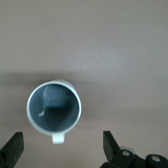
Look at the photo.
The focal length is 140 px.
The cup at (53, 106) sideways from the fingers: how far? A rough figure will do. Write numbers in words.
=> Three centimetres to the left
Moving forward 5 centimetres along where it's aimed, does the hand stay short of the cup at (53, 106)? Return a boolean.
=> True
